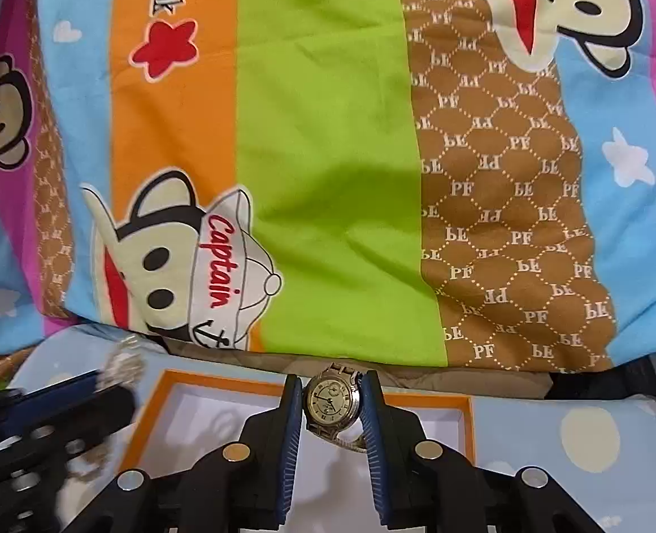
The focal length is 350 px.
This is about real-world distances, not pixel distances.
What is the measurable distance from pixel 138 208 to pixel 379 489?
0.307 metres

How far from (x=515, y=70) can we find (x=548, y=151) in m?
0.081

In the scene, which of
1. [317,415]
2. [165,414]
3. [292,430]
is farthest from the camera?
[165,414]

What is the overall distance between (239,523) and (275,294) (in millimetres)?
246

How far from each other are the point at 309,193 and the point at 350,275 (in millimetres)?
75

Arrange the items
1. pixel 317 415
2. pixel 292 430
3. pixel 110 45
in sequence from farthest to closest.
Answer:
pixel 110 45, pixel 317 415, pixel 292 430

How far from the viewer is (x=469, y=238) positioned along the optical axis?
0.257 m

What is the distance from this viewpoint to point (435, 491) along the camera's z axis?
63mm

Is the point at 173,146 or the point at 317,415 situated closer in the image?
the point at 317,415

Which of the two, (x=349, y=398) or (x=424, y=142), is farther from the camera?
(x=424, y=142)

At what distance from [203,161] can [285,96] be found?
0.089 metres

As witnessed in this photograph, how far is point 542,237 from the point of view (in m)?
0.234

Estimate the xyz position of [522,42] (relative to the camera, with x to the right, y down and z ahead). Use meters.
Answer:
(0.170, -0.205, 0.229)

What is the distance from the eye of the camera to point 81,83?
253 mm

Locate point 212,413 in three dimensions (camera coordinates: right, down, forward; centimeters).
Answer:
(-8.3, 10.3, 22.4)

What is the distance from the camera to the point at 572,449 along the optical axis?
16.3cm

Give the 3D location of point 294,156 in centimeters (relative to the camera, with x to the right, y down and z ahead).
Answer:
(-2.6, -8.6, 26.4)

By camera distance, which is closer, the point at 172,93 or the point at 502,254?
the point at 502,254

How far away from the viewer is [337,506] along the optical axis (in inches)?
6.53

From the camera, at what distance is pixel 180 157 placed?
0.282 meters

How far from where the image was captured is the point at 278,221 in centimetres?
28.4

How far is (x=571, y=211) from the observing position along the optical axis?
0.757 ft

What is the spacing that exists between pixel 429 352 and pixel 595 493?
17.0 centimetres
